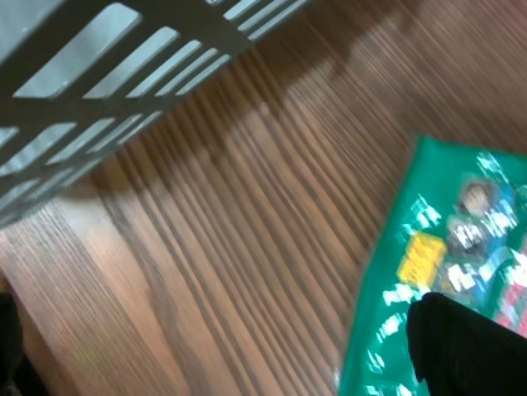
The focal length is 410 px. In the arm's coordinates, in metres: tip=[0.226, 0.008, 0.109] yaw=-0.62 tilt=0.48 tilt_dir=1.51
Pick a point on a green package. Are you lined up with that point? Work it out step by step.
Green package: at (503, 230)
Going straight down, the gripper lands at: (281, 222)
Offset right in the picture ~ 0.091 m
Offset up in the picture ~ 0.007 m
Picture right, in the arm's axes = (cos(yaw), sin(yaw)) = (cos(-0.62), sin(-0.62)) = (0.814, -0.581)
Picture up, in the arm's axes = (-sin(yaw), cos(yaw)) = (0.581, 0.814)
Move = offset right * picture right + offset up * picture up = 0.091 * (0.814, -0.581) + 0.007 * (0.581, 0.814) = (0.078, -0.047) m
New position = tip + move = (0.226, 0.008) + (0.078, -0.047) = (0.304, -0.039) m
Distance to move = sqrt(0.078**2 + (-0.047)**2) = 0.091 m
Lined up (within 0.02 m)? 0.091 >= 0.02, so no
